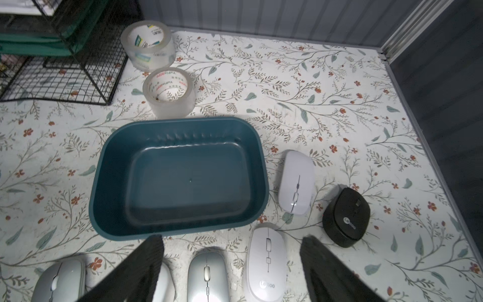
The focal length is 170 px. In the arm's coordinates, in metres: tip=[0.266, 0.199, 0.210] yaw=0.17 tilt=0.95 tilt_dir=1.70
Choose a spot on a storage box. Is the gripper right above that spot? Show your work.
Storage box: pixel (180, 177)
Spot straight below the gripper: (227, 244)
Offset right in the image ≈ -0.089 m
Offset up in the image ≈ 0.100 m
Image right, in the arm's axes = (cos(yaw), sin(yaw)) = (cos(0.17), sin(0.17)) = (0.986, 0.169)
Image up, in the arm's axes = (-sin(yaw), cos(yaw)) = (-0.169, 0.986)
Move = offset right · image right + offset up · image up = -0.089 · (0.986, 0.169) + 0.100 · (-0.169, 0.986) = (-0.105, 0.084) m
Goal = tip + move = (0.266, 0.199) + (-0.105, 0.084) = (0.161, 0.283) m
Distance to move = √((-0.105)² + 0.084²) = 0.134 m
Lined up (within 0.02 m)? 0.134 ≥ 0.02, so no
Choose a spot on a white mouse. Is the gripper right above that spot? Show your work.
White mouse: pixel (296, 183)
Spot straight below the gripper: (227, 244)
Offset right in the image ≈ 0.119 m
Offset up in the image ≈ 0.092 m
Image right, in the arm's axes = (cos(yaw), sin(yaw)) = (cos(0.17), sin(0.17)) = (0.986, 0.169)
Image up, in the arm's axes = (-sin(yaw), cos(yaw)) = (-0.169, 0.986)
Move = offset right · image right + offset up · image up = 0.119 · (0.986, 0.169) + 0.092 · (-0.169, 0.986) = (0.102, 0.111) m
Goal = tip + move = (0.266, 0.199) + (0.102, 0.111) = (0.368, 0.310) m
Distance to move = √(0.102² + 0.111²) = 0.151 m
Lined up (within 0.02 m)? 0.151 ≥ 0.02, so no
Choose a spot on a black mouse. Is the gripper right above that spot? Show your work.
Black mouse: pixel (345, 217)
Spot straight below the gripper: (227, 244)
Offset right in the image ≈ 0.194 m
Offset up in the image ≈ 0.040 m
Image right, in the arm's axes = (cos(yaw), sin(yaw)) = (cos(0.17), sin(0.17)) = (0.986, 0.169)
Image up, in the arm's axes = (-sin(yaw), cos(yaw)) = (-0.169, 0.986)
Move = offset right · image right + offset up · image up = 0.194 · (0.986, 0.169) + 0.040 · (-0.169, 0.986) = (0.185, 0.072) m
Goal = tip + move = (0.266, 0.199) + (0.185, 0.072) = (0.451, 0.271) m
Distance to move = √(0.185² + 0.072²) = 0.199 m
Lined up (within 0.02 m)? 0.199 ≥ 0.02, so no
